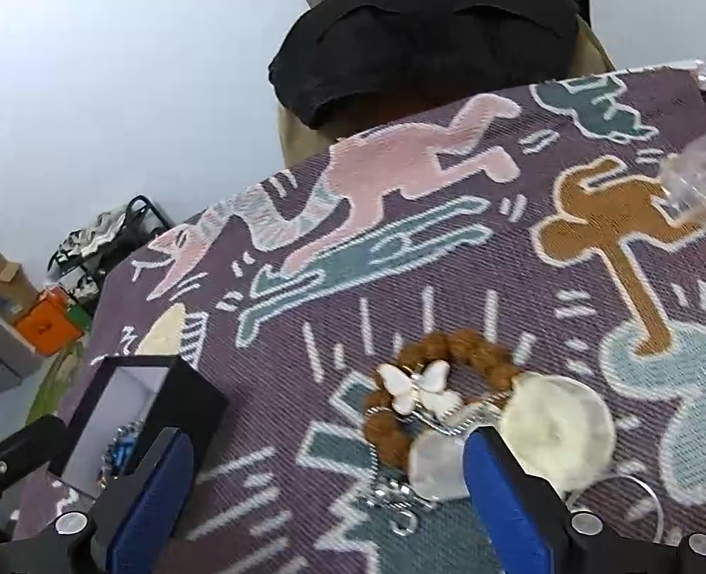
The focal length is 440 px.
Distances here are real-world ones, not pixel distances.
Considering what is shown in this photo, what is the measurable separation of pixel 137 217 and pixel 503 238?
1767mm

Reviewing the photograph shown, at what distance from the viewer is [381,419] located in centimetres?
23.0

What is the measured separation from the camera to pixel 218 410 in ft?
0.989

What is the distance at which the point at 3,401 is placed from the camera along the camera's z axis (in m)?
2.200

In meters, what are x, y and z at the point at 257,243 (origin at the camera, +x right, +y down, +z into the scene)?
(-0.099, -0.046, 0.454)

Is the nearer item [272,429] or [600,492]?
[600,492]

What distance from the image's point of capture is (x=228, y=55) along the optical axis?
1.430 meters

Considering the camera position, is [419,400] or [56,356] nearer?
[419,400]

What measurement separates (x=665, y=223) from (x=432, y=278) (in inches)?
7.00

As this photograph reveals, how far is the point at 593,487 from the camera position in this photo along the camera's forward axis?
0.170m

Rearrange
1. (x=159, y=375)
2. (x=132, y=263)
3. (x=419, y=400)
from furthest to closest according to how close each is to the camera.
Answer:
(x=132, y=263) > (x=159, y=375) > (x=419, y=400)

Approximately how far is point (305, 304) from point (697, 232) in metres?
0.303

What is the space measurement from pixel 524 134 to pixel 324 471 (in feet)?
1.119

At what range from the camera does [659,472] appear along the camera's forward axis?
158 mm

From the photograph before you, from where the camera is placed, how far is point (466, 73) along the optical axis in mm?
529

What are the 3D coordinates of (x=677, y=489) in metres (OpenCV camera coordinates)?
(0.153, 0.089, 0.147)

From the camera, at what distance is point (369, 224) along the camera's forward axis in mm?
389
